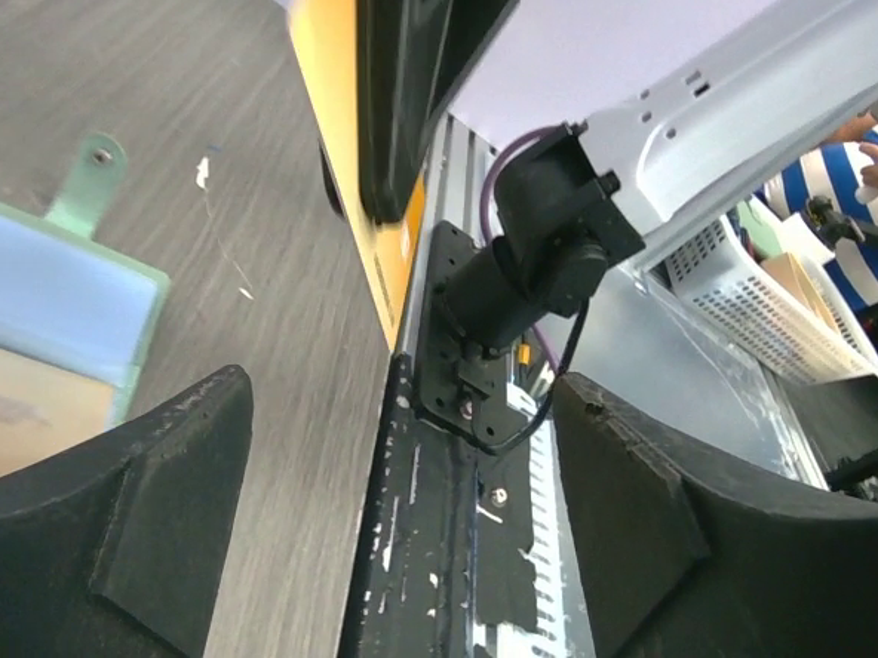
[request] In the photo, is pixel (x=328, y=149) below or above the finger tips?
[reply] above
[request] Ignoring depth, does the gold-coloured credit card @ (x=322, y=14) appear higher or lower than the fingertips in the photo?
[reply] higher
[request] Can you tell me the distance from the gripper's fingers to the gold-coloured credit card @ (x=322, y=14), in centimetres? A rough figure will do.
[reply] 8
